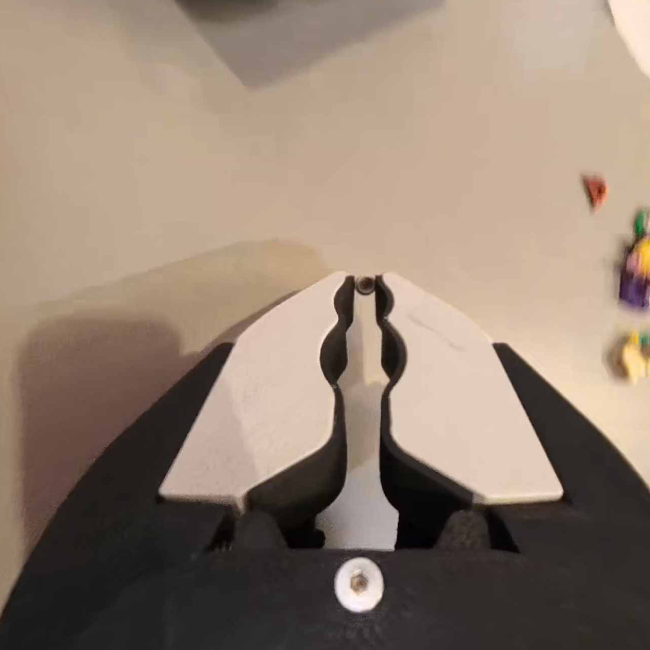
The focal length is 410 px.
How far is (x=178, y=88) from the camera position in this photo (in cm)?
17.6

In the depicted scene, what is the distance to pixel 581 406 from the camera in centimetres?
19.1

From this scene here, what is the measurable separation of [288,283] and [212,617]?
13.0 cm

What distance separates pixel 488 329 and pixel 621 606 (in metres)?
0.15

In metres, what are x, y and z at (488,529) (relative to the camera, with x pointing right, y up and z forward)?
(0.025, -0.031, 0.061)

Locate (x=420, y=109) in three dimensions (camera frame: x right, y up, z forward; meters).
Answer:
(0.051, 0.114, 0.204)

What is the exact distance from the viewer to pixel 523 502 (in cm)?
6.2

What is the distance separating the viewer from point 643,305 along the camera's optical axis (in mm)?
204

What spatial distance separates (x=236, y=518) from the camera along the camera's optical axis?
6.6 cm

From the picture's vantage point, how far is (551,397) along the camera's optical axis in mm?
77

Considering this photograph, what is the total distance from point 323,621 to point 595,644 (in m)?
0.03

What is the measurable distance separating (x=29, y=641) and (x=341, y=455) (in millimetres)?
47

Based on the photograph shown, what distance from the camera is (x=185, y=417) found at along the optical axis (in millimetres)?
82

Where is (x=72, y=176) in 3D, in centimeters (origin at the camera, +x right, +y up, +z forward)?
(-9.2, 5.6, 16.0)

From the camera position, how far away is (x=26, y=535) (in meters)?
0.14

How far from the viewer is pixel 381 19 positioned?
0.689 ft
